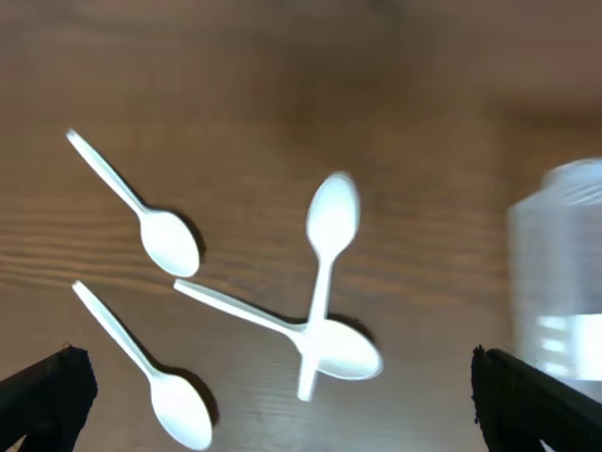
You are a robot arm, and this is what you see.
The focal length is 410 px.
What's the distance to the surface at column 600, row 62 from the camera position? (Unit: centimeters) Answer in a sentence.
I'd say 30.7 cm.
Guess how far the surface at column 304, row 86 is from the lens. (Unit: centimeters) Tell me briefly.
Maybe 32.4 cm.
Depth of the surface at column 398, row 30 from the viewer? (Unit: centimeters) Answer in a sentence.
I'd estimate 32.1 cm.
Does the surface at column 409, row 92 sit beyond the 45 cm mark from the camera? Write 1 for yes and 0 for no.
0
So how far is the surface at column 409, row 92 from the surface at column 600, row 62? (Unit: centimeters) Tell me briefly.
13.6 cm or so.
How far is the surface at column 178, row 230 from where the picture was taken? (Unit: centimeters) Answer in a sentence.
It's 31.4 cm away.
